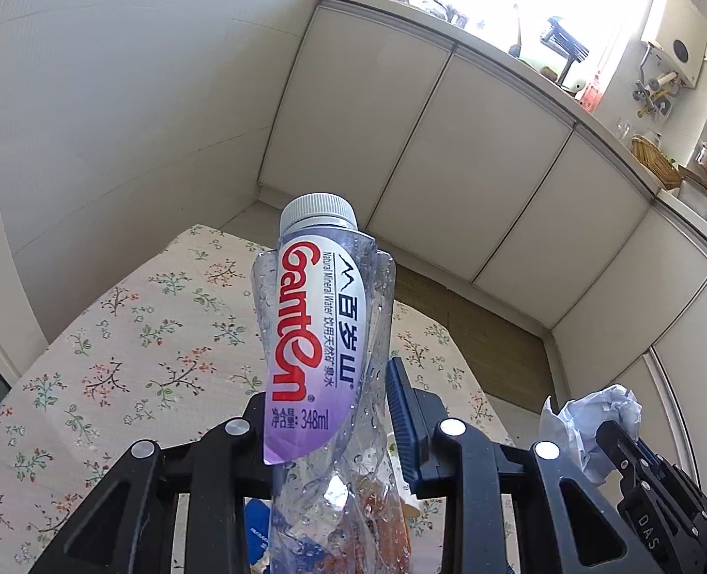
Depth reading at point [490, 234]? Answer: 92.4 centimeters
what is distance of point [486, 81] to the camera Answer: 67.0 centimeters
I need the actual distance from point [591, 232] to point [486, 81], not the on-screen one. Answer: 57.5 centimeters
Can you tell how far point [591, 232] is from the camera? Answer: 81.5 centimeters
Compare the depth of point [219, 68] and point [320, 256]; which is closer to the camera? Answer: point [320, 256]
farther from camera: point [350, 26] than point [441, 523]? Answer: yes
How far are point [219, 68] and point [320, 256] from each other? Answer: 64.0 centimeters
